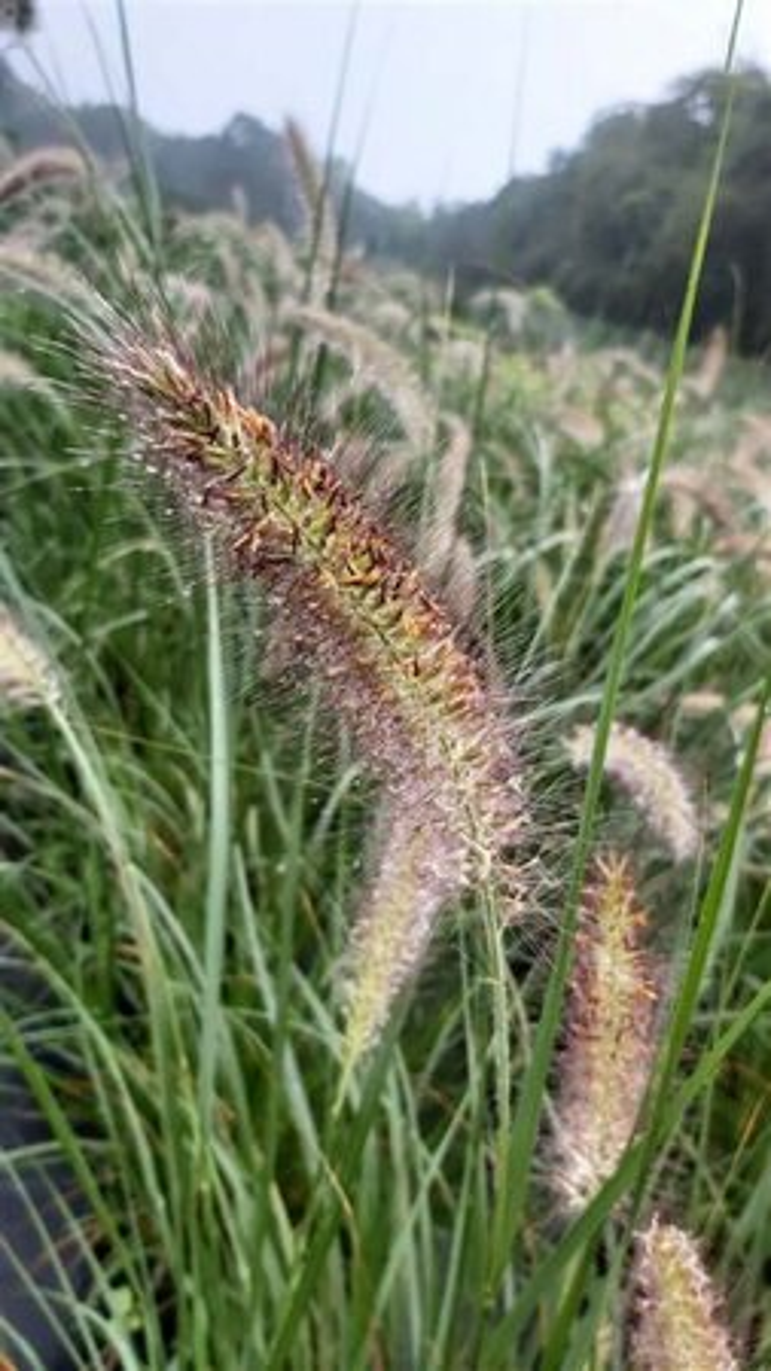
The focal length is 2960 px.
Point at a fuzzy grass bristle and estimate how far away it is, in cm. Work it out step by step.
Location: (604, 1037)
Endpoints: (580, 1208), (623, 860)
Apparent size = sqrt((623 - 580)^2 + (1208 - 860)^2) = 351 px
True size: about 9.5 cm
Depth = focal length * true size / apparent size = 2960 * 9.5 / 351 = 80.1 cm
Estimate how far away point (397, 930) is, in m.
0.84
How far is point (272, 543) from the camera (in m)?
0.67
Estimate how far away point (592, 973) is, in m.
0.80
